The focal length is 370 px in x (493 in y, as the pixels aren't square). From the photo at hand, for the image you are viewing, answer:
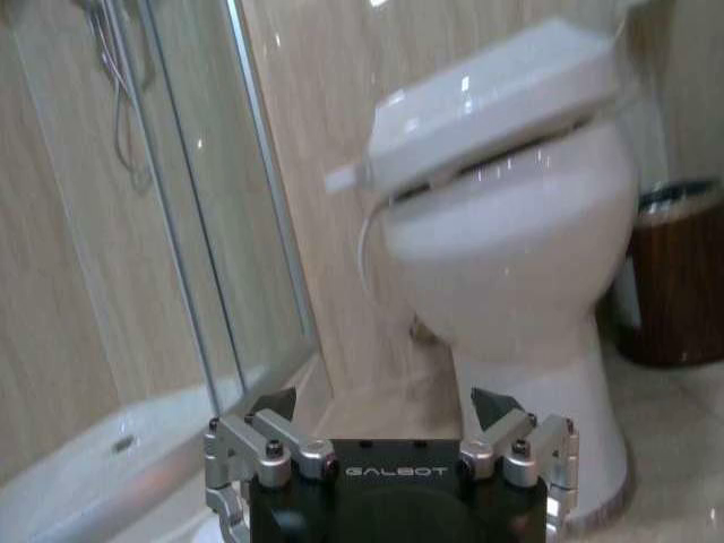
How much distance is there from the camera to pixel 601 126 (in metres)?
0.443

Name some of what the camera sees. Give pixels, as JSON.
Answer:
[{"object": "dark brown bin", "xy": [679, 277]}]
